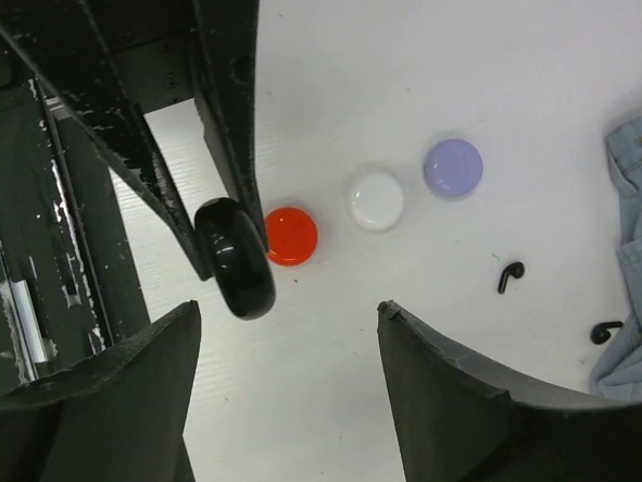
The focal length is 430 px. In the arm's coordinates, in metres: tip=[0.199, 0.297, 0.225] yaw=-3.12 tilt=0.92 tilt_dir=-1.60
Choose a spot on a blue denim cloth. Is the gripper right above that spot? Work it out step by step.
Blue denim cloth: pixel (616, 374)
Spot straight below the gripper: (272, 288)
Gap right in the image ≈ 0.281 m
Gap up in the image ≈ -0.069 m
Image right, in the arm's axes = (cos(yaw), sin(yaw)) = (cos(-3.12), sin(-3.12)) = (-1.000, -0.022)
Image up, in the arm's axes = (-sin(yaw), cos(yaw)) = (0.022, -1.000)
Move = gap right × image right + gap up × image up = 0.281 × (-1.000, -0.022) + (-0.069) × (0.022, -1.000) = (-0.283, 0.063) m
Goal = tip + move = (0.199, 0.297) + (-0.283, 0.063) = (-0.084, 0.360) m
Distance to move = √((-0.283)² + 0.063²) = 0.290 m
Lined up (within 0.02 m)? 0.290 ≥ 0.02, so no
